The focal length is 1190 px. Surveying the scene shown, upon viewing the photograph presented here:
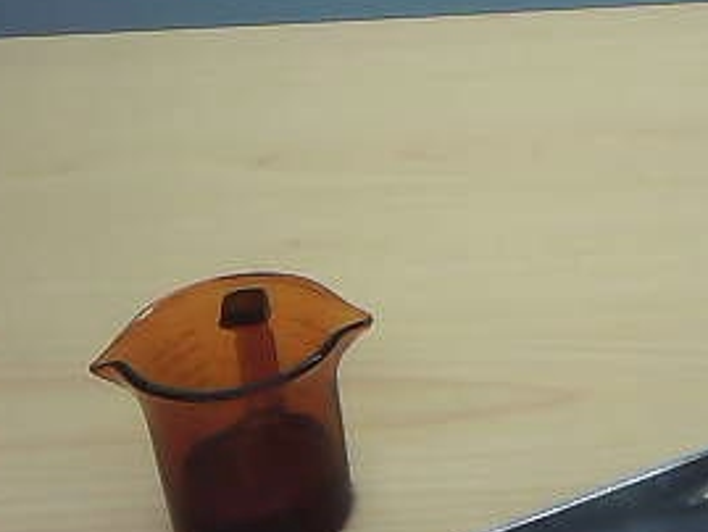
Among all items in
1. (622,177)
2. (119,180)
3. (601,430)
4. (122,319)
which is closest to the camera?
(601,430)

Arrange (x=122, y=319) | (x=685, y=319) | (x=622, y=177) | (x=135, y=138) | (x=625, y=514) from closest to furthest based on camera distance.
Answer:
1. (x=625, y=514)
2. (x=685, y=319)
3. (x=122, y=319)
4. (x=622, y=177)
5. (x=135, y=138)

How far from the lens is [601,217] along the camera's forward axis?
48.1 cm

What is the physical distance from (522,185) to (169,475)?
0.767ft

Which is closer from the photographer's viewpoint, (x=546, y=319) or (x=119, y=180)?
(x=546, y=319)

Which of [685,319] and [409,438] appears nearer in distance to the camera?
[409,438]

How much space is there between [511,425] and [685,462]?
8.6 centimetres

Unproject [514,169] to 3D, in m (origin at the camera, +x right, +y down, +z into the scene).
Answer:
(0.071, -0.043, 0.528)

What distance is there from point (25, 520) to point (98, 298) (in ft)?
0.392

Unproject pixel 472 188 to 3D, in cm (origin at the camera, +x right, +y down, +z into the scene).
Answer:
(5.1, -3.3, 51.8)

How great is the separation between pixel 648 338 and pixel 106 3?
1585mm

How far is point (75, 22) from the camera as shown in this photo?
6.168 feet

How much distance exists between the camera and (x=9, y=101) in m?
0.664

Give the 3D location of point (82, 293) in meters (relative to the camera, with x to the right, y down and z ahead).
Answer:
(-0.102, 0.010, 0.479)

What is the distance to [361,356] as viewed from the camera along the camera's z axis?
41.8cm

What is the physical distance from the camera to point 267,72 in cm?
66.5

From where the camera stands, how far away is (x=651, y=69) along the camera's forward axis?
611mm

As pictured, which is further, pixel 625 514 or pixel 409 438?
pixel 409 438

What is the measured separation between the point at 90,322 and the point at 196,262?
0.049 m

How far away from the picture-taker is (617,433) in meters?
0.365

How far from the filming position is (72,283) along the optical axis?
489mm

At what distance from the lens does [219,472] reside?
0.321 meters
